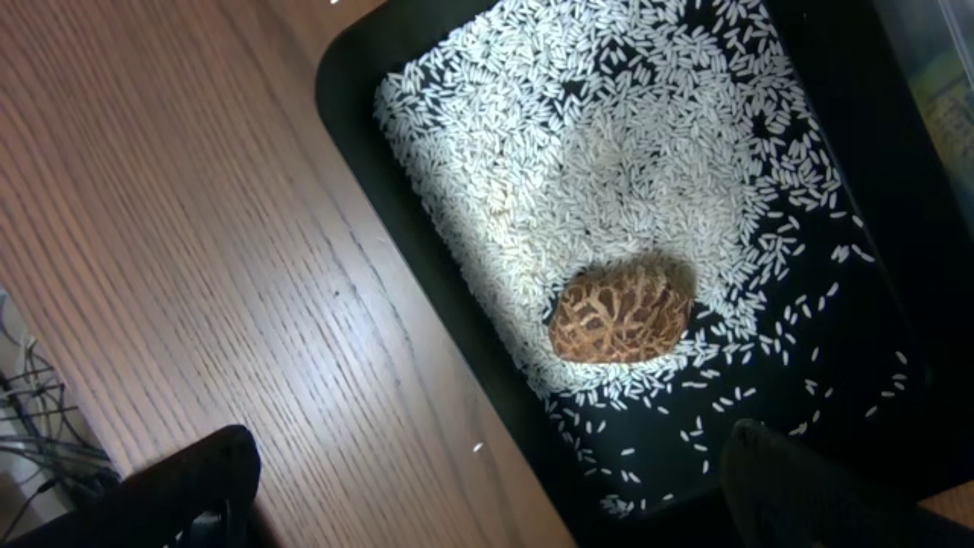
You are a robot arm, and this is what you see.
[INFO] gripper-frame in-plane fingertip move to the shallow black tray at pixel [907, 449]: 7.5 inches to the right and 3.9 inches down.
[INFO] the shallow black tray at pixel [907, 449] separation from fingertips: 9.3 inches.
